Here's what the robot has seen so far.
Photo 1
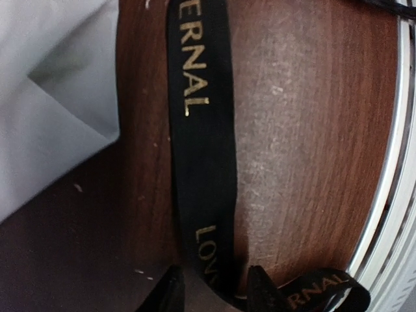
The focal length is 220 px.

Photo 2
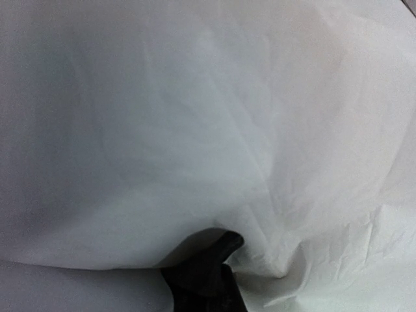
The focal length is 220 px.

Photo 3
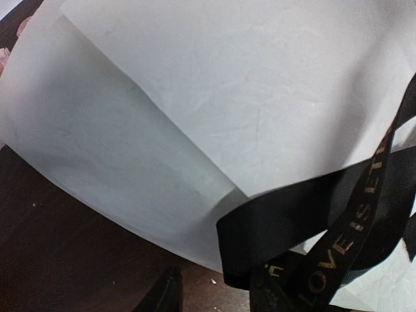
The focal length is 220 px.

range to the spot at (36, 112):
8.9cm
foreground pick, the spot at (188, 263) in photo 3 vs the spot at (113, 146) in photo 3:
the spot at (113, 146) in photo 3
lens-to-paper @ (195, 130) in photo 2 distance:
8.5cm
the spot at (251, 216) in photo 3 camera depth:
8.8cm
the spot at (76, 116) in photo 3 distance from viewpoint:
9.0cm
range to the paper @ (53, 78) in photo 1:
7.2cm
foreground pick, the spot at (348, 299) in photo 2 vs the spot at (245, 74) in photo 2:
the spot at (245, 74) in photo 2
